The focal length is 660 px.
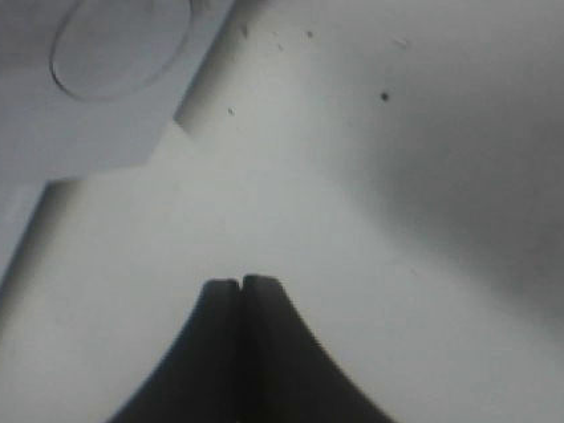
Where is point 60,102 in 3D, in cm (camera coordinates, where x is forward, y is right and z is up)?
(14.3, -4.9, 2.4)

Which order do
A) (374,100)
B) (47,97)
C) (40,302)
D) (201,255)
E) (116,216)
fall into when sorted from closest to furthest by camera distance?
(47,97), (374,100), (201,255), (116,216), (40,302)

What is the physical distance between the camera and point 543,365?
147 millimetres

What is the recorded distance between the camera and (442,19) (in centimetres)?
14.5

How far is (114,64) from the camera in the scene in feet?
0.477

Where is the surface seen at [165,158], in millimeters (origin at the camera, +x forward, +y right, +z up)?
(210, -38, 17)

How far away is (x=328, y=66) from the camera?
166 millimetres

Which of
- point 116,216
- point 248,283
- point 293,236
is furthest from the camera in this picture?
point 116,216

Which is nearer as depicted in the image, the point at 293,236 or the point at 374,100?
the point at 374,100

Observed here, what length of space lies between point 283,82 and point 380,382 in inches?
3.18

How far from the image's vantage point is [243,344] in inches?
3.95

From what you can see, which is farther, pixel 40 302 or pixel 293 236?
pixel 40 302

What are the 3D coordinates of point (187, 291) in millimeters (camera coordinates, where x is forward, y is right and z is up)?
(214, -30, -25)

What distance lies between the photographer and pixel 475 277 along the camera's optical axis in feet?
0.499

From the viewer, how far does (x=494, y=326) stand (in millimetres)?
152

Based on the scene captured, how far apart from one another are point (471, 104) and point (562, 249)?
0.114ft

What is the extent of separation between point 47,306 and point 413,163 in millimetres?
175

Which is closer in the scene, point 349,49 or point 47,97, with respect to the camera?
point 47,97

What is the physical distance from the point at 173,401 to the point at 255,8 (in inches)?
4.92

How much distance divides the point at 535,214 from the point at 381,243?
3.7 cm

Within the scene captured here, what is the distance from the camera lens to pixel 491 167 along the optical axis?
0.477 feet

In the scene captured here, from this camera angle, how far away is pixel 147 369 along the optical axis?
23.3cm

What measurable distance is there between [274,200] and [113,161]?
45 mm
